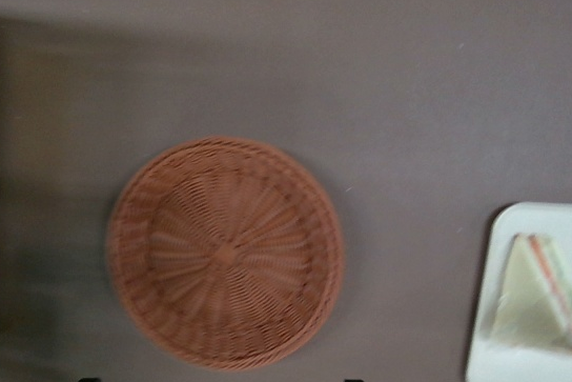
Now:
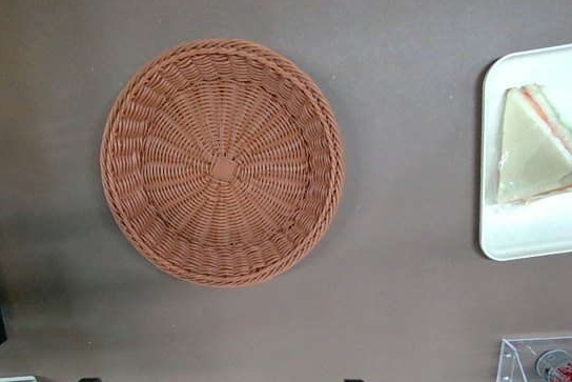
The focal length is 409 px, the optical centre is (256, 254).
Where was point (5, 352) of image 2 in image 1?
out of view
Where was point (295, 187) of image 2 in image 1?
[293, 284]
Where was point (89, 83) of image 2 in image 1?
[117, 149]
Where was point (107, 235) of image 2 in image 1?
[103, 289]
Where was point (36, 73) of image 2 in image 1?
[71, 130]
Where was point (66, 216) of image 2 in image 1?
[69, 263]
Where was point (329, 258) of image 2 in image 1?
[313, 357]
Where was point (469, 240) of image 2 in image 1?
[457, 369]
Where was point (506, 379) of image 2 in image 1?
out of view
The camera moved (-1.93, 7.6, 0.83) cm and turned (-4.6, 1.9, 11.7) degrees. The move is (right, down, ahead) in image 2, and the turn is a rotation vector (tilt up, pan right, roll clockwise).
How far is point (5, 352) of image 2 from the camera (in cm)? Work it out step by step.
Same point in image 1: out of view, so can't triangulate
Depth ≈ 62.7 cm
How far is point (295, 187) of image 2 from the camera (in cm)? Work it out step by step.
Same point in image 1: (293, 284)
Lens distortion: small
With the camera's turn undone = (293, 284) rotated by (4.6, -1.9, -11.7) degrees = (281, 245)
Disparity in y = 245 - 187 = 58 px
Pixels from centre = 245 - 254 = -9 px
Depth = (focal length × move down - pixels from centre × move ahead) / disparity = (409 × 7.6 - (-9) × 0.83) / 58 = (3108.4 - (-7.47)) / 58 = 3115.87 / 58 = 53.7 cm
